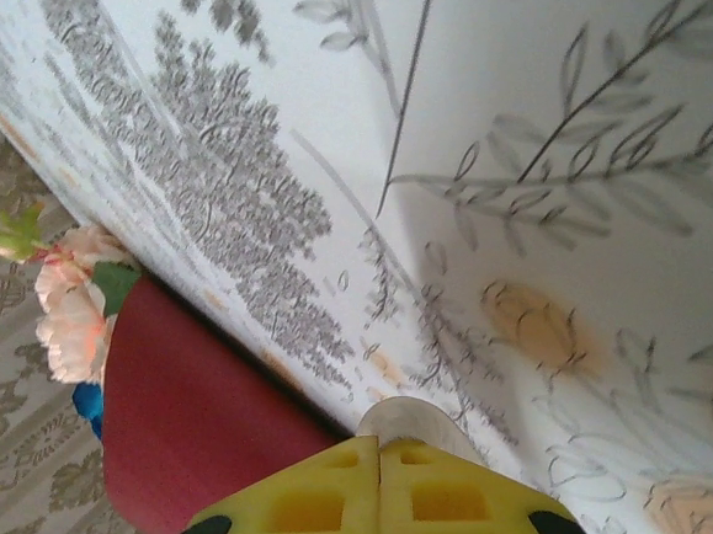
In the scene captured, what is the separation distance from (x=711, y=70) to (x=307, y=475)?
2.77 inches

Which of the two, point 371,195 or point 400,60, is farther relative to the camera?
point 371,195

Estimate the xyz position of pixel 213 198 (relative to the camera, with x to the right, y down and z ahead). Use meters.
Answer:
(-0.042, -0.020, 0.144)

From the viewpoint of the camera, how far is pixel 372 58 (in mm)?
65

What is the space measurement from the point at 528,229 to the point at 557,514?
3.8 cm

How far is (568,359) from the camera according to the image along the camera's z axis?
0.259 feet

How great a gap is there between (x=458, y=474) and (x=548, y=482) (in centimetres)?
6.0

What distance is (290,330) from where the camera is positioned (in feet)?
0.603

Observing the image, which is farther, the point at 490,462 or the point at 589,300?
the point at 490,462

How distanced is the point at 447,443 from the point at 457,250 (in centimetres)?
4.2

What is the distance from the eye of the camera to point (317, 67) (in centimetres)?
7.4

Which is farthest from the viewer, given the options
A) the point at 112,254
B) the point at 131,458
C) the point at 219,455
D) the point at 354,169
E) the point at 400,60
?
the point at 112,254

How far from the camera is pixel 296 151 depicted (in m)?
0.095

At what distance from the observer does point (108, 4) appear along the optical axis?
108mm

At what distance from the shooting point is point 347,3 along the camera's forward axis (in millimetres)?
62

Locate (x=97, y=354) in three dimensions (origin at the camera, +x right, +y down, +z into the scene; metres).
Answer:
(-0.163, 0.056, 0.306)

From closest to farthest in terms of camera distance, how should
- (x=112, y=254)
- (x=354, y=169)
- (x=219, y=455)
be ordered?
(x=354, y=169) < (x=219, y=455) < (x=112, y=254)

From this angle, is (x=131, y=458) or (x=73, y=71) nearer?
(x=73, y=71)

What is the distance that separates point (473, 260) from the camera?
7.9cm

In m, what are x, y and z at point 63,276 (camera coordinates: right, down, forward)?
(-0.187, 0.006, 0.311)

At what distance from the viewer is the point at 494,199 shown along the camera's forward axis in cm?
6.7

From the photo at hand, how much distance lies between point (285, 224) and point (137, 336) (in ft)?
0.624

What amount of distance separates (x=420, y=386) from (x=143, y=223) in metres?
0.166
